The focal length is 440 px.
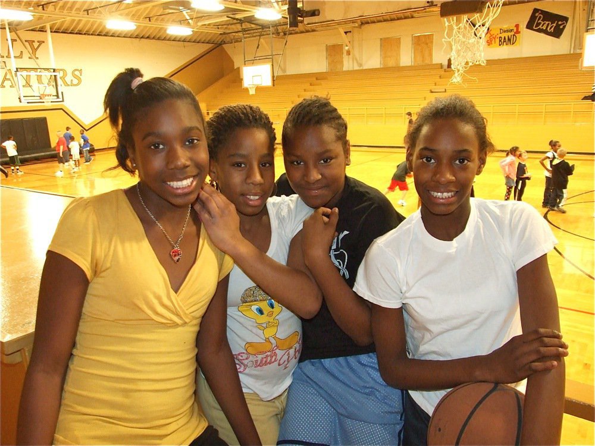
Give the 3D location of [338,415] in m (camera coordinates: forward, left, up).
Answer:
(1.52, -0.14, -0.67)

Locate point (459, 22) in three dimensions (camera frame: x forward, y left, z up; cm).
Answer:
(1568, -577, 712)

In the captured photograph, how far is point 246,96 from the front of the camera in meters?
19.9

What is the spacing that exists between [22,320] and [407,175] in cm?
808

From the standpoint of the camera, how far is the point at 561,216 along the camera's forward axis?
23.5 ft

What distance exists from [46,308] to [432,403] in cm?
116

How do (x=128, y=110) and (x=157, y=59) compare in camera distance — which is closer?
(x=128, y=110)

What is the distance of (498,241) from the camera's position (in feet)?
4.37

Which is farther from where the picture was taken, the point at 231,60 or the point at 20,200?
the point at 231,60

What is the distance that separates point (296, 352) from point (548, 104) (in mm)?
13855

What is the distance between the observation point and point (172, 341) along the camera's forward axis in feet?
4.09

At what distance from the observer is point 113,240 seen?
1.17 m

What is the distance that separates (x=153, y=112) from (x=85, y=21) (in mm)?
18151

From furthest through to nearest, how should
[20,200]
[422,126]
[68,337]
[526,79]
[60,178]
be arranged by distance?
[526,79]
[60,178]
[20,200]
[422,126]
[68,337]

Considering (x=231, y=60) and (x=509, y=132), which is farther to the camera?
(x=231, y=60)

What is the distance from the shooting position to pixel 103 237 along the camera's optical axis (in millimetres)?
1154

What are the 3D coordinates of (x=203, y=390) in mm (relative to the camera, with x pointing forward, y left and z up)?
(1544, 330, -587)

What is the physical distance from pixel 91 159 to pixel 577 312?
15.4 metres

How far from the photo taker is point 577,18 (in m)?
14.7

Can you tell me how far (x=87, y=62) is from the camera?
17078mm

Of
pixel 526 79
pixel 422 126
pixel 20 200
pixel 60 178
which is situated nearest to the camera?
pixel 422 126

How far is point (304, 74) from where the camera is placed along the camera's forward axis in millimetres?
20109

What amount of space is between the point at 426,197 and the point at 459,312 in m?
0.36
